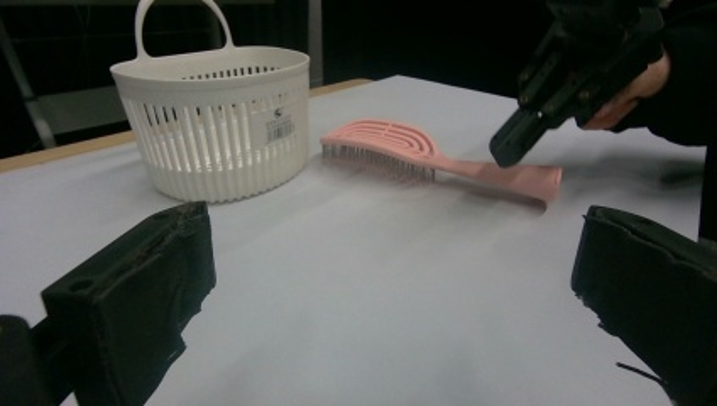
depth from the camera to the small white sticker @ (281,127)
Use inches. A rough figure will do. 12 in
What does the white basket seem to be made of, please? It seems to be made of plastic.
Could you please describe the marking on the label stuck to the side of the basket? The label has a printed barcode on it.
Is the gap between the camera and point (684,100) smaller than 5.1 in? no
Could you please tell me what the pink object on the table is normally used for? It is normally used for brushing hair.
